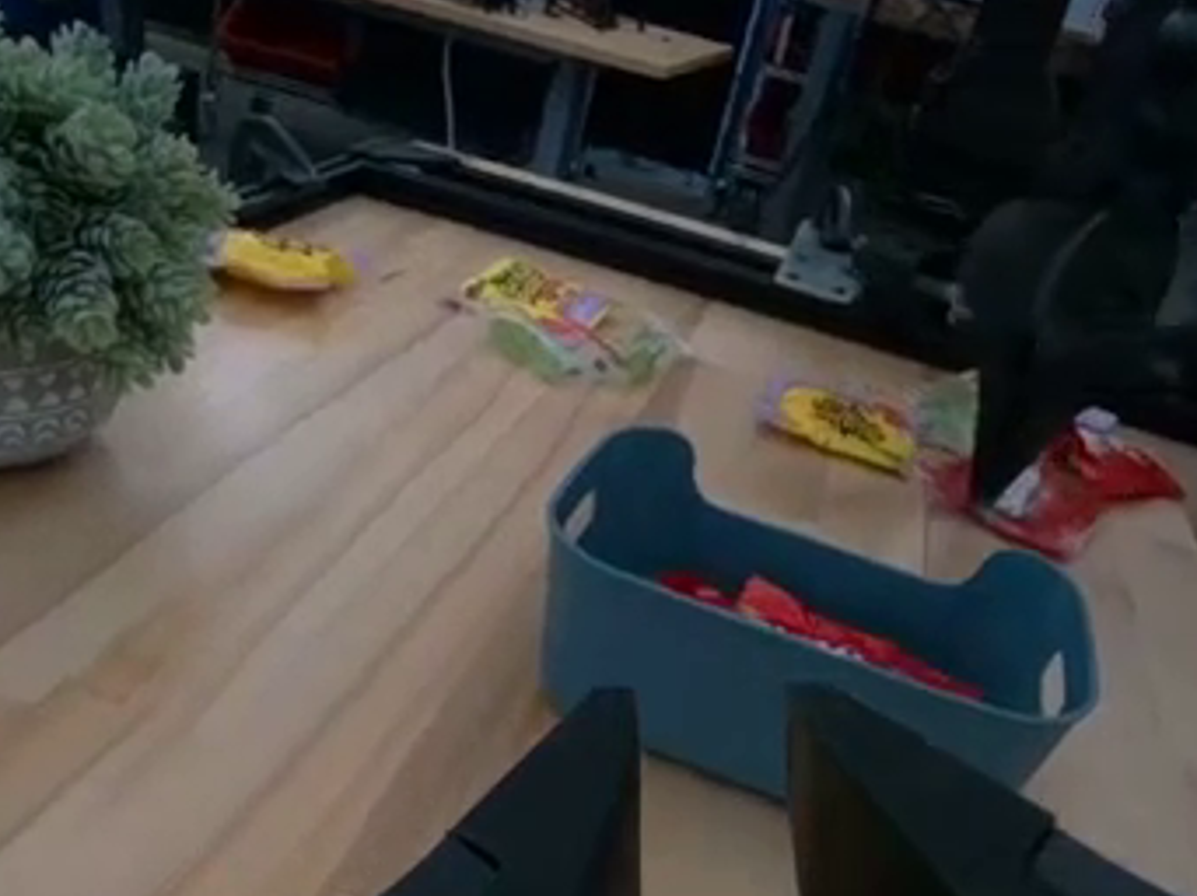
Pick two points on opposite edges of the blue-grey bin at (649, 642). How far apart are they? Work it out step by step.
Real size ≈ 14.0 cm
Edges: (552, 557), (1062, 730)
Size in the image = √((1062 - 552)² + (730 - 557)²) = 539 px
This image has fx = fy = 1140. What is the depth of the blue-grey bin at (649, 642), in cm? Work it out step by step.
Distance = focal length · real size / size in the image = 1140 · 14.0 / 539 = 29.6 cm
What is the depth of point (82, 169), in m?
0.314
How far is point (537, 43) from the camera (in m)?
2.401
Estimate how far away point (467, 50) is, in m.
2.837
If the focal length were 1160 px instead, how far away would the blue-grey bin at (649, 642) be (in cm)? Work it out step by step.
Distance = focal length · real size / size in the image = 1160 · 14.0 / 539 = 30.1 cm
